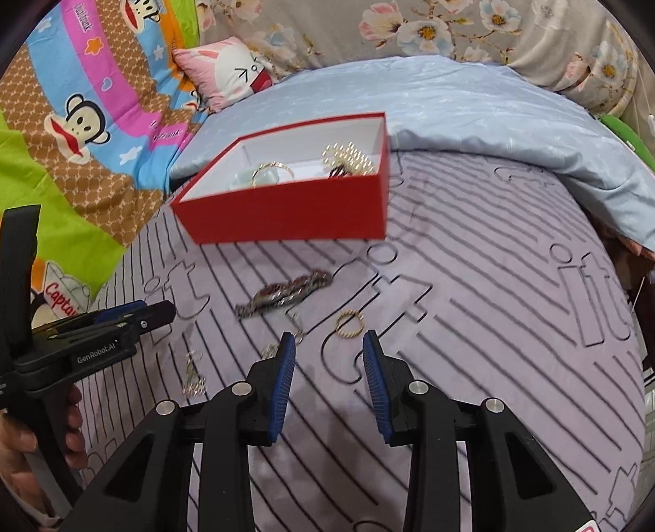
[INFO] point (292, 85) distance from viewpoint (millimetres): 773
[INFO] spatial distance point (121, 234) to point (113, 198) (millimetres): 80
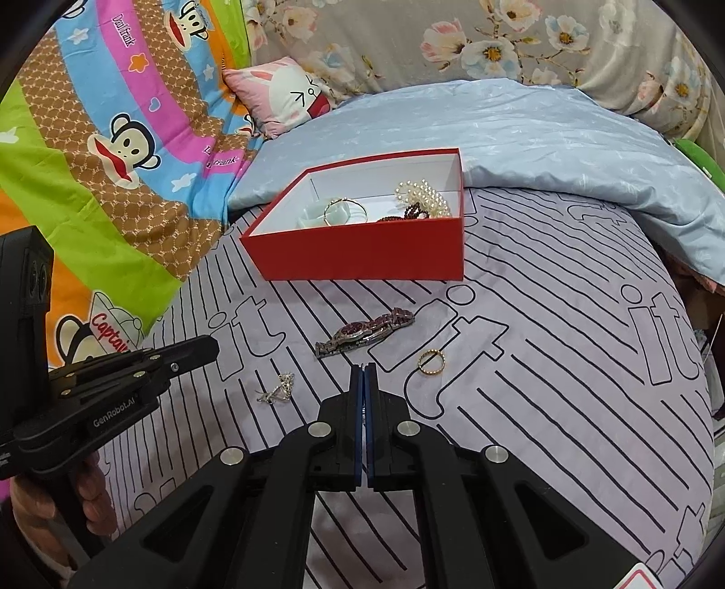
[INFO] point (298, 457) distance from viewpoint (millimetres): 65
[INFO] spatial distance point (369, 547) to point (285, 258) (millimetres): 266
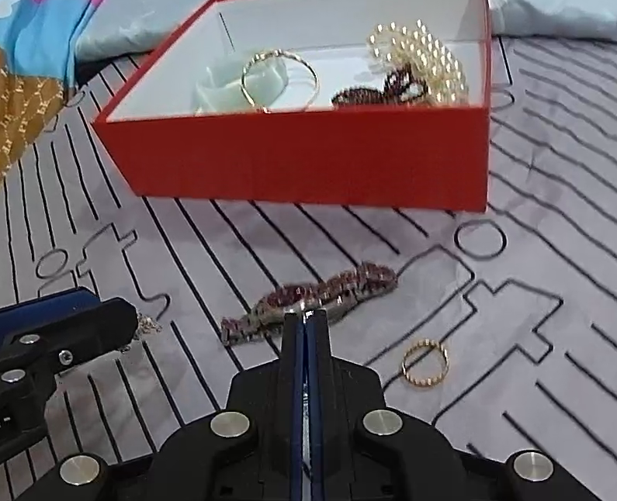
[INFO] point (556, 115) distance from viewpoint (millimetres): 259
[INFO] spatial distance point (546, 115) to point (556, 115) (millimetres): 7
